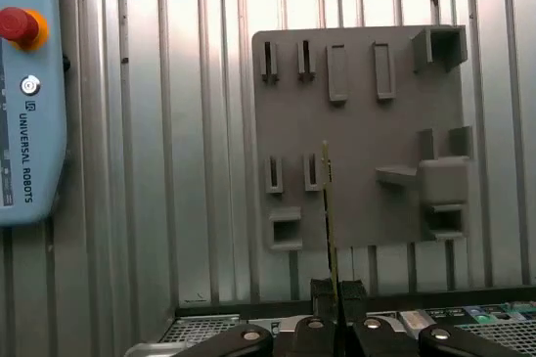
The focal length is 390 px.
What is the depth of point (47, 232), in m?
0.377
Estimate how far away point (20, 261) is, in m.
0.373
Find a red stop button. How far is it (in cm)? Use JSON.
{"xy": [15, 25], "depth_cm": 32.2}
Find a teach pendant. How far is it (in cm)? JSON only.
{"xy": [24, 134], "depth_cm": 34.0}
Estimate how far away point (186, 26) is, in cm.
38.9
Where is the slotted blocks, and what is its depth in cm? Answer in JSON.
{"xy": [337, 70], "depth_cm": 37.7}
